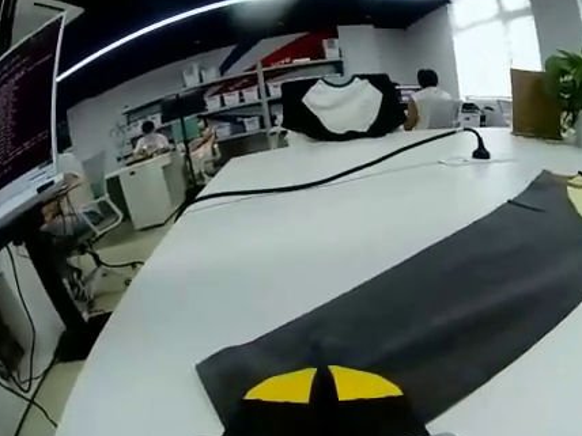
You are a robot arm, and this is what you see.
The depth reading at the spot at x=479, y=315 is 5 inches.
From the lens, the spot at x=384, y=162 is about 20 inches away.
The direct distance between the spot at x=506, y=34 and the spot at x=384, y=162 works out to 137 inches.
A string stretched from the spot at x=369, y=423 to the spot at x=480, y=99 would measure 161 inches.
